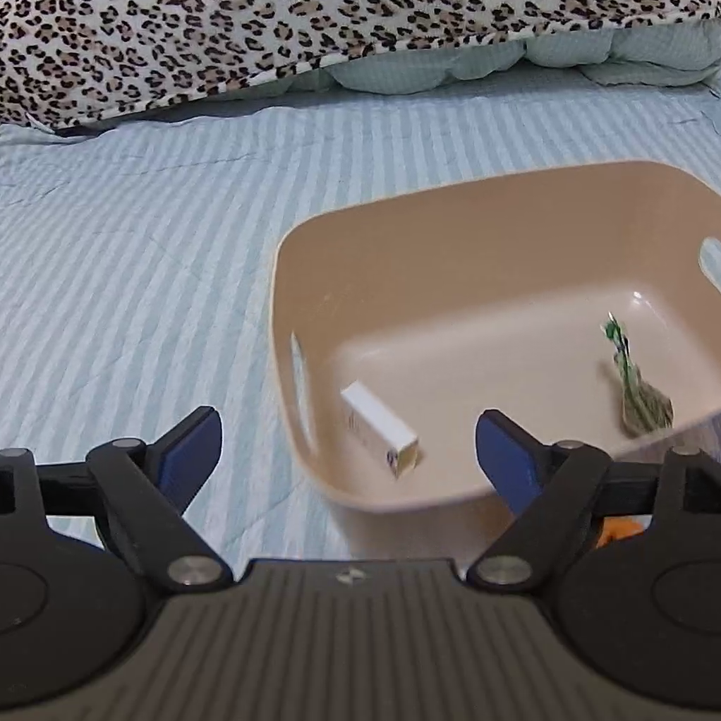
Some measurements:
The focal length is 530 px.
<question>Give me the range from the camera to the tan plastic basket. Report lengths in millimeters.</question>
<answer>349 millimetres</answer>
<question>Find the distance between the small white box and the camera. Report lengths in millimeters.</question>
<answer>302 millimetres</answer>
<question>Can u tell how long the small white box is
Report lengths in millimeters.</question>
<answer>65 millimetres</answer>
